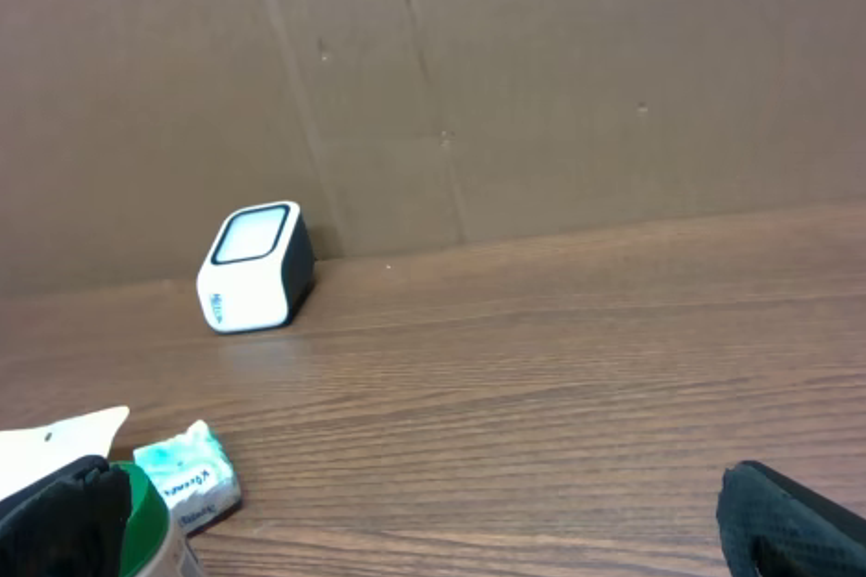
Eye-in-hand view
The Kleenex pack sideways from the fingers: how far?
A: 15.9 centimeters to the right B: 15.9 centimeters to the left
B
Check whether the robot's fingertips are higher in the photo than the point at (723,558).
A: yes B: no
A
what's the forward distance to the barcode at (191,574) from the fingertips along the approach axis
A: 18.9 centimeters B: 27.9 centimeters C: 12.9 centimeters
C
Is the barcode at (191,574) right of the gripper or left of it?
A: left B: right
A
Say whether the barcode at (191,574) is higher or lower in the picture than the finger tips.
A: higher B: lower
B
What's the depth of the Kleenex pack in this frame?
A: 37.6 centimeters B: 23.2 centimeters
A
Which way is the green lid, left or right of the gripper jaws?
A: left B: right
A
